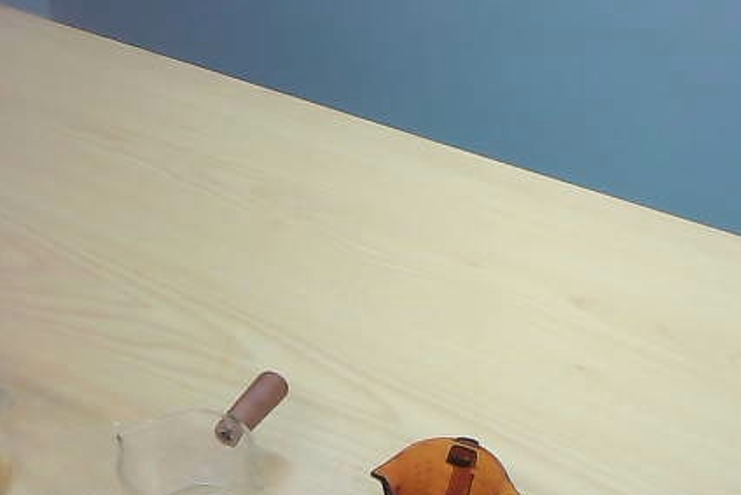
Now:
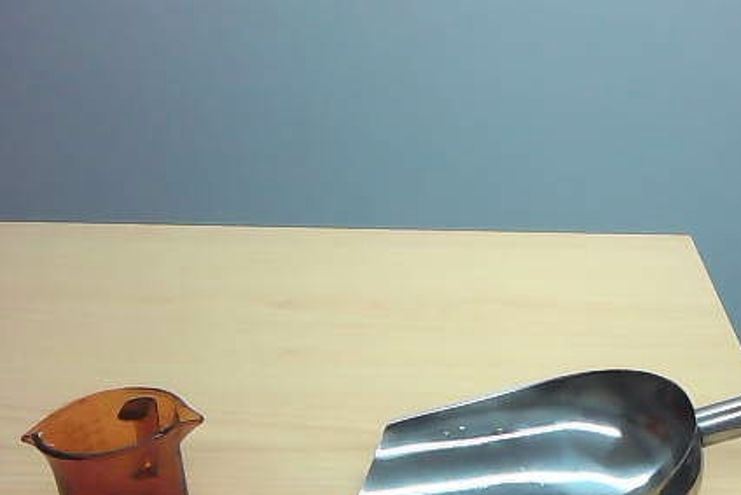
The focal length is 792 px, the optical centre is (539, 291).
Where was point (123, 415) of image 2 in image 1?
[450, 459]
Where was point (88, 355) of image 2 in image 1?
[406, 317]
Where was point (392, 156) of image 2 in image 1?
[681, 64]
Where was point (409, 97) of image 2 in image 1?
[719, 6]
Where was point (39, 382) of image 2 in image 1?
[365, 338]
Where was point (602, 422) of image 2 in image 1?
out of view
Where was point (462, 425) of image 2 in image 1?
out of view
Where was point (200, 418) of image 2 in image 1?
out of view
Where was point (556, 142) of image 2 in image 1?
out of view
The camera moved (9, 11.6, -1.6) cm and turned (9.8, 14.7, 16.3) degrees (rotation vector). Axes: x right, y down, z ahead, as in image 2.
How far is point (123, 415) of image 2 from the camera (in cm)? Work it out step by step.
Same point in image 1: (450, 459)
Lens distortion: small
Corrected for the turn = (450, 459) rotated by (-9.8, -14.7, -16.3) degrees = (303, 673)
Disparity in y = 673 - 415 = 258 px
Pixels from centre = 673 - 291 = 382 px
Depth = (focal length * move down - pixels from centre * move ahead) / disparity = (792 * 11.6 - 382 * (-1.6)) / 258 = (9187.2 - (-611.2)) / 258 = 9798.4 / 258 = 38.0 cm
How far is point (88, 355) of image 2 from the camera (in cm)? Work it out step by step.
Same point in image 1: (406, 317)
Lens distortion: small
Corrected for the turn = (406, 317) rotated by (-9.8, -14.7, -16.3) degrees = (213, 533)
Disparity in y = 533 - 355 = 178 px
Pixels from centre = 533 - 291 = 242 px
Depth = (focal length * move down - pixels from centre * move ahead) / disparity = (792 * 11.6 - 242 * (-1.6)) / 178 = (9187.2 - (-387.2)) / 178 = 9574.4 / 178 = 53.8 cm
